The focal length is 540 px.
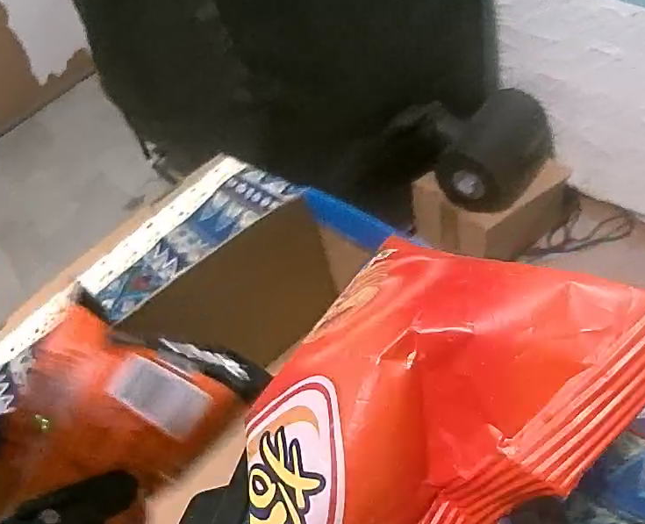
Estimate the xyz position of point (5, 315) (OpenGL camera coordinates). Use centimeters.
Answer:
(-77.5, -11.1, -115.5)

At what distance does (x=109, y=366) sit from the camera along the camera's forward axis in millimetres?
181

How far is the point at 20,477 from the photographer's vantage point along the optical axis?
17.9 centimetres

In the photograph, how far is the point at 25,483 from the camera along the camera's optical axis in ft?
0.59

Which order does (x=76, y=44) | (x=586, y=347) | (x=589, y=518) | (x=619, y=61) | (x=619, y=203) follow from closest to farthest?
(x=586, y=347) → (x=589, y=518) → (x=619, y=61) → (x=619, y=203) → (x=76, y=44)

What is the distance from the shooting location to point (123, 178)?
4.690 ft

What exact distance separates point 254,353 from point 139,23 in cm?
51.0

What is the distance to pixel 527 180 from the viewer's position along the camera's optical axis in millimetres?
847

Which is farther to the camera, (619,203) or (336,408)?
(619,203)

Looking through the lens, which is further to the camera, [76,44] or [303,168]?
[76,44]

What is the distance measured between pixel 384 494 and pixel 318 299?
31.2 centimetres

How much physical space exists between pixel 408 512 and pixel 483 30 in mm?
904

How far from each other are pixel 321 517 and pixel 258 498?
0.01 meters

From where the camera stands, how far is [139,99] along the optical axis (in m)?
0.78

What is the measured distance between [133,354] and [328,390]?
11.8 cm

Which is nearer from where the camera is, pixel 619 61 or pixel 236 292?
pixel 236 292

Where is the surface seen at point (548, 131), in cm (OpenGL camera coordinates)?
(39.1, 23.8, -87.9)

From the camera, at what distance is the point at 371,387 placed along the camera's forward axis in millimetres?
86

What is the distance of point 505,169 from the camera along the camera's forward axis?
79.6cm

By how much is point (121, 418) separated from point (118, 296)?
0.33 metres

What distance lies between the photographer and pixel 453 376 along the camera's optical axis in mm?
86

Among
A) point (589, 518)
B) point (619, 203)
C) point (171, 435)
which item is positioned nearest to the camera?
point (171, 435)

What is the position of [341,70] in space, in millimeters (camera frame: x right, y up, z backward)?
(22, 261, -705)
